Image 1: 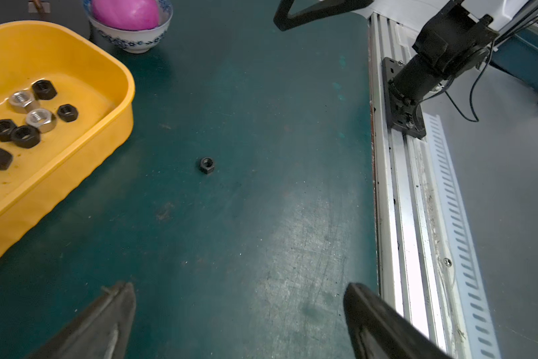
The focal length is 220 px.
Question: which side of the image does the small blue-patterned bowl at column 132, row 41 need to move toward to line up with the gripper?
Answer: right

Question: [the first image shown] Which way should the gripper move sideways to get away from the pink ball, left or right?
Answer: right

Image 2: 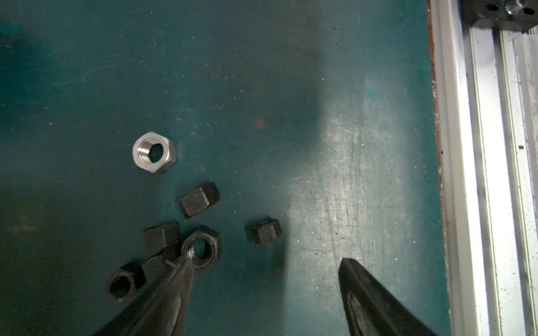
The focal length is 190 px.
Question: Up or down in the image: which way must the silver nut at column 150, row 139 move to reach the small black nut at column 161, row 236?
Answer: down

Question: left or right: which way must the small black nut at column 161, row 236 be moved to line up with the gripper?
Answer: right

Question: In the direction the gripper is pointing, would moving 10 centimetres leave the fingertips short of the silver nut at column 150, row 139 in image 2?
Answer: No

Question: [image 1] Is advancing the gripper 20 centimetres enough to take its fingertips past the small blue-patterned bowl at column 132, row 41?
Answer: No

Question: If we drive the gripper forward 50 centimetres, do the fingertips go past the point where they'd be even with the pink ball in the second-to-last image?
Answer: Yes

